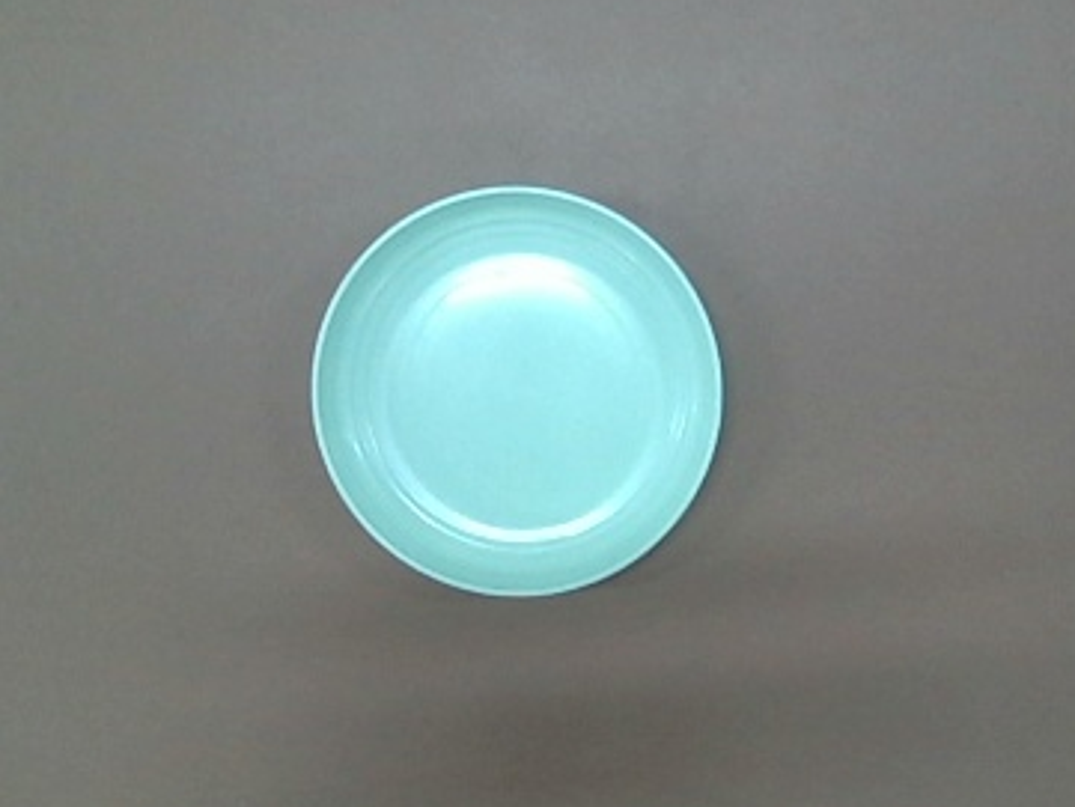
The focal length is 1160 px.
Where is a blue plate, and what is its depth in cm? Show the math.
Location: (516, 355)
Edge pixels: (314, 391), (719, 391)
Size in pixels = 719 - 314 = 405 px
Actual size: about 19.4 cm
Distance = focal length * actual size / size in pixels = 1160 * 19.4 / 405 = 55.6 cm
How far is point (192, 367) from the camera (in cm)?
57.8
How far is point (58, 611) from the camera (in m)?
0.591
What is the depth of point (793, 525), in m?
0.585
